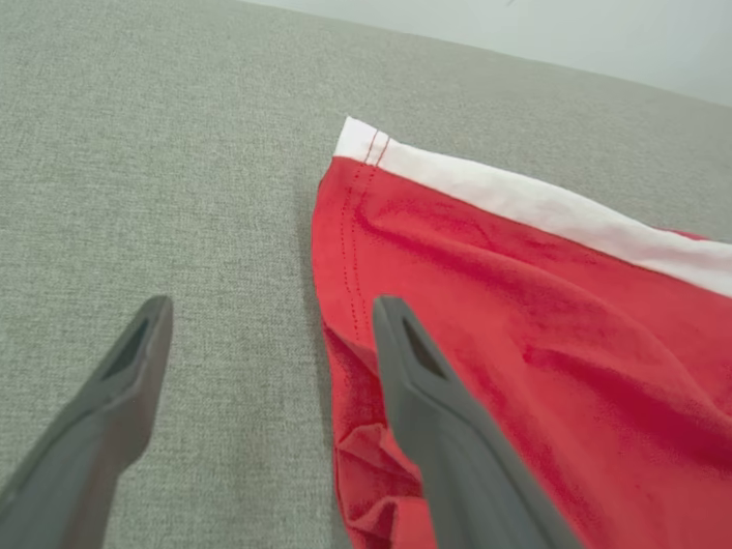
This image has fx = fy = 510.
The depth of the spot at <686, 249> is 24 cm.
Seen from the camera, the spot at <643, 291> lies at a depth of 24 cm.
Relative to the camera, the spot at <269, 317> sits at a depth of 18 cm.
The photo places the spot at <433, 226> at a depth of 20 cm.
